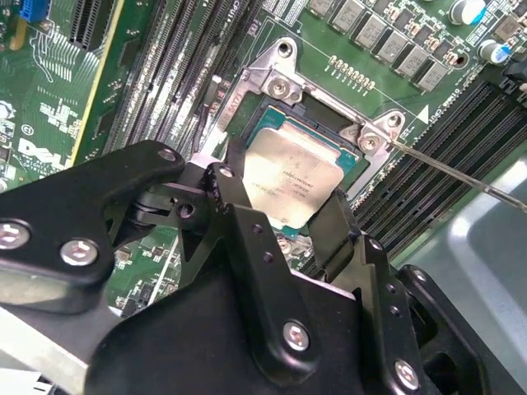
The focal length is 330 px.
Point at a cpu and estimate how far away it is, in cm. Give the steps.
Location: (292, 178)
Edges: (247, 149), (327, 197)
Size in pixels = √((327 − 247)² + (197 − 149)²) = 93 px
True size ≈ 4.2 cm
Depth = focal length × true size / size in pixels = 330 × 4.2 / 93 = 14.9 cm
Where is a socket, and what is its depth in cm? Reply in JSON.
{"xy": [279, 81], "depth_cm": 13.0}
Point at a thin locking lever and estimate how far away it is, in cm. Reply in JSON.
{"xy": [462, 178], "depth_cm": 15.5}
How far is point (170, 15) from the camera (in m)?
0.12
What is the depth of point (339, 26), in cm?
11.8
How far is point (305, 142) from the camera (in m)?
0.14
